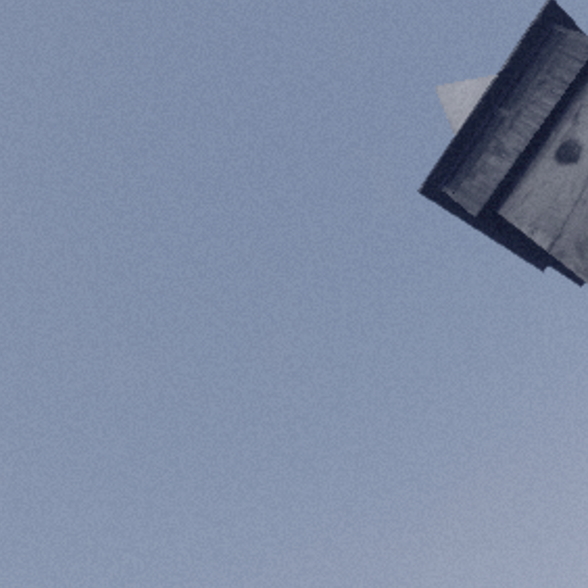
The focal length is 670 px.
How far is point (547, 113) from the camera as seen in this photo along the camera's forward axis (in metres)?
11.6

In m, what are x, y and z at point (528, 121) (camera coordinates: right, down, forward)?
(4.52, -3.23, 11.97)

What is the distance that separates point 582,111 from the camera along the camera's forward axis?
36.7 feet

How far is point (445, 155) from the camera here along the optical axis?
1314 centimetres

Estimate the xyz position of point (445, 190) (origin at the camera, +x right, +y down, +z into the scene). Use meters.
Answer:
(3.24, -2.10, 13.24)

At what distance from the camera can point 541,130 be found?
11724mm

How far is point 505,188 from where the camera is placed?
478 inches

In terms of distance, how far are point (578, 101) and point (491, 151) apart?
6.14 ft

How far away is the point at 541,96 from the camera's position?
11917mm

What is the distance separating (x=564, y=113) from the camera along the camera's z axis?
11560 millimetres

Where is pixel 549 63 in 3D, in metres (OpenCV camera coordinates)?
(4.95, -4.36, 12.02)

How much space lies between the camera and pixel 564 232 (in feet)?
35.0

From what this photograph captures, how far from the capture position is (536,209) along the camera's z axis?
11.4m
